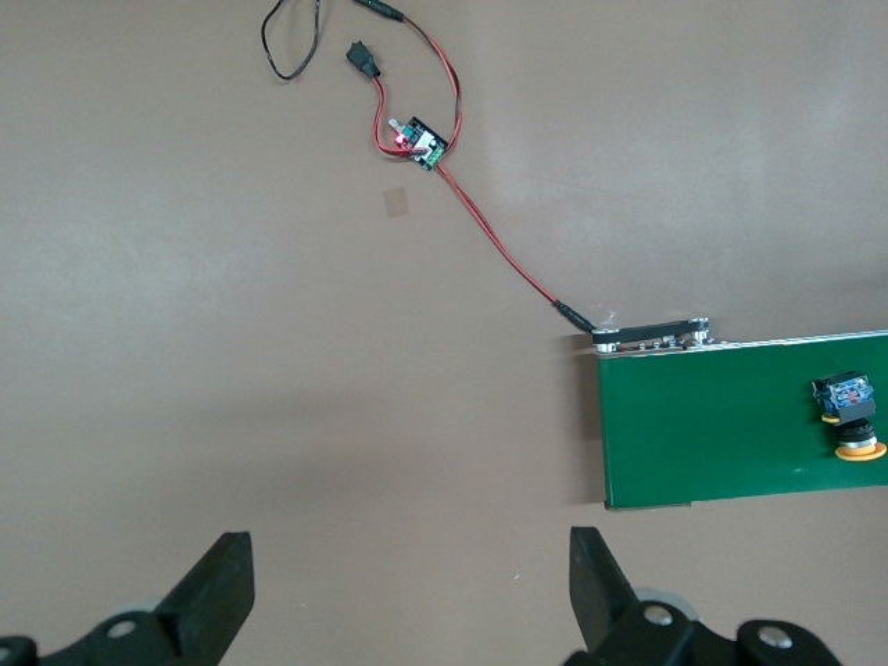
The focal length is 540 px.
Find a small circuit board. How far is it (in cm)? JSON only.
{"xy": [414, 135], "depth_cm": 55.8}
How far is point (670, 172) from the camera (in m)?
0.559
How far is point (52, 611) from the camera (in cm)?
63.2
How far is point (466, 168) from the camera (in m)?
0.567
